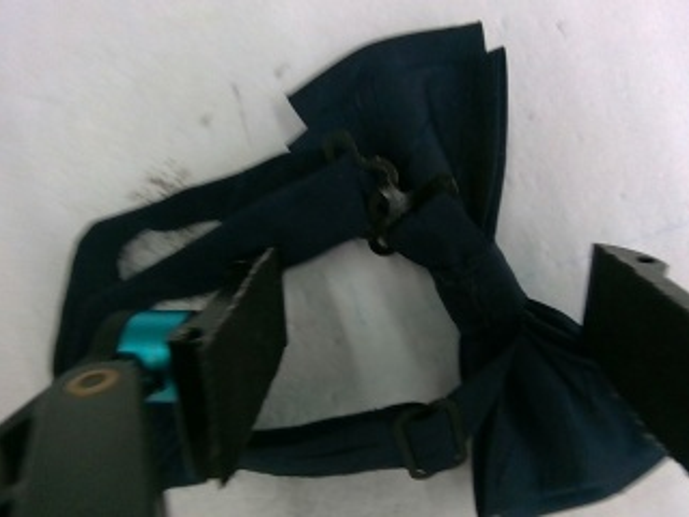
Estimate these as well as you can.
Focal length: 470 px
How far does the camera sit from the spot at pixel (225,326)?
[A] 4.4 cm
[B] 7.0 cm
[B]
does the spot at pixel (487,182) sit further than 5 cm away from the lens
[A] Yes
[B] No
[A]
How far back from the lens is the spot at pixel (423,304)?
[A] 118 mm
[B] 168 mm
[A]
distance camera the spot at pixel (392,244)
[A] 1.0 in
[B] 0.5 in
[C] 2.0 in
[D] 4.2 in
[D]
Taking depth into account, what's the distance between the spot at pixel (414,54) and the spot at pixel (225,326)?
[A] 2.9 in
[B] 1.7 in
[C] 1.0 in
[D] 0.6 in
[A]
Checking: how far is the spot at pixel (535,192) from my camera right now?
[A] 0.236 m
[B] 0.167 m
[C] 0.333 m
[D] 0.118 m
[D]
